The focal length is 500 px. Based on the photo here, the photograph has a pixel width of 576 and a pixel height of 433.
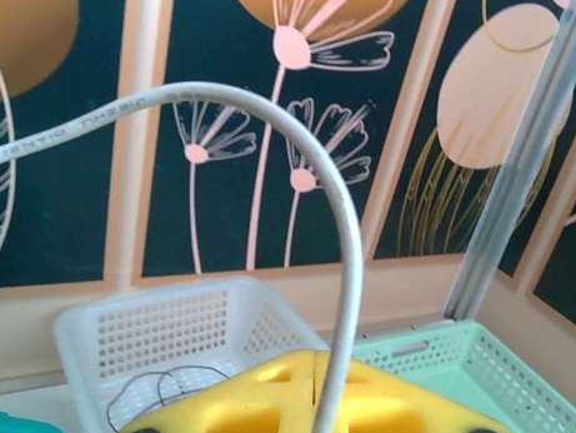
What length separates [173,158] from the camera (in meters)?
0.553

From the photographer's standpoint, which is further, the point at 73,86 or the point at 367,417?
the point at 73,86

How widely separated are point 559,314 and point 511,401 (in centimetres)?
17.3

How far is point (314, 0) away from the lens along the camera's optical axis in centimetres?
53.1

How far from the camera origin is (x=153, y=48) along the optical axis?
19.21 inches

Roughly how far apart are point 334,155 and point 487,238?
36.9cm

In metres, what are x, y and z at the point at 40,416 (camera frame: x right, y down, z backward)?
(-0.267, 0.215, -0.551)

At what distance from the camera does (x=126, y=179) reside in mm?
543

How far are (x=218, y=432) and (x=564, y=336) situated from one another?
82.3 centimetres

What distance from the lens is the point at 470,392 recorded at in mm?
711

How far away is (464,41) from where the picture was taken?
0.643 m

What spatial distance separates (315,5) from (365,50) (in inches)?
3.53

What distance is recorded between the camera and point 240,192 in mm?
611

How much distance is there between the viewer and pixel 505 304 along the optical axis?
0.847 meters

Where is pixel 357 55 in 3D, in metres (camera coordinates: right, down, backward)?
(0.085, -0.194, -0.587)

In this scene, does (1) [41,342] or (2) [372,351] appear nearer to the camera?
(1) [41,342]

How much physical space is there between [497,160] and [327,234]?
12.52 inches

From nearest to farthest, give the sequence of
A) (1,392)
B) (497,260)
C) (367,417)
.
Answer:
(367,417) → (1,392) → (497,260)

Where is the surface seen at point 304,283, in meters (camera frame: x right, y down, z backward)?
(0.025, 0.098, -0.733)

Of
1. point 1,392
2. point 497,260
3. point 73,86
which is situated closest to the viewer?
point 73,86

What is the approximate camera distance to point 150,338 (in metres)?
0.611

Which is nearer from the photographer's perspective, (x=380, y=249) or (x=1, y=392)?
(x=1, y=392)

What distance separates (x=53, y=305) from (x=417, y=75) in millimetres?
529
